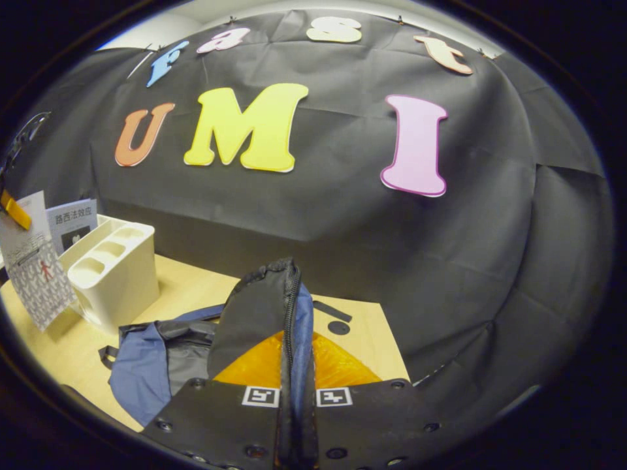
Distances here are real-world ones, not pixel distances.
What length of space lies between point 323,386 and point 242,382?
36mm

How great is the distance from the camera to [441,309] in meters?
0.520

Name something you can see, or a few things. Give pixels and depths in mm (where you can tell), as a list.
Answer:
- pale ceiling strip [272, 8]
- black cloth wall [337, 215]: 505 mm

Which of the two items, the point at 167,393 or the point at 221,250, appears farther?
the point at 221,250

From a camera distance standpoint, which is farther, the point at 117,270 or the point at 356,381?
the point at 117,270

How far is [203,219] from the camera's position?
0.559 metres

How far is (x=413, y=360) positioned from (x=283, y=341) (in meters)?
0.737

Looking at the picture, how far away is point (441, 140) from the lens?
401 millimetres

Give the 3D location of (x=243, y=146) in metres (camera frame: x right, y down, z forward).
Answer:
(-0.180, -0.275, 0.511)

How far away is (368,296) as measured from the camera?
584 millimetres

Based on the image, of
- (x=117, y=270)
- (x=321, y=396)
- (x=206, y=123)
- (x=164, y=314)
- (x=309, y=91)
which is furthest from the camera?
(x=206, y=123)

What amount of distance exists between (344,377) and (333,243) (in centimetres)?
45.7

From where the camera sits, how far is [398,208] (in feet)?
1.566

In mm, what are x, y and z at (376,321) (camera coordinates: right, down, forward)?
(176, 258, 518)

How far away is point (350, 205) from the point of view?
1.622 ft

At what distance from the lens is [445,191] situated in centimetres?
44.5

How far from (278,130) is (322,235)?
1.076 ft

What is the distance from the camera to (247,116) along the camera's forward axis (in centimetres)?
49.1
